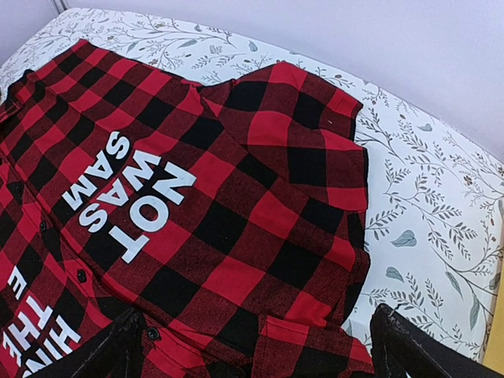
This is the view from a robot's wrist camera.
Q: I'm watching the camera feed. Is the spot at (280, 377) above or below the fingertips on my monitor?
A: In the image, the spot at (280, 377) is below the fingertips.
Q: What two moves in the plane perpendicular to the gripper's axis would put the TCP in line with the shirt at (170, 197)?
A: It's 78 mm left and 25 mm down in the gripper's frame.
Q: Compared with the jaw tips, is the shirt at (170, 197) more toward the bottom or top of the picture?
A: The shirt at (170, 197) is closer to the top edge than the jaw tips.
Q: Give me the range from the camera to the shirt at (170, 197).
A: The depth is 243 mm.
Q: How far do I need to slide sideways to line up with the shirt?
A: For the shirt: 78 mm left.
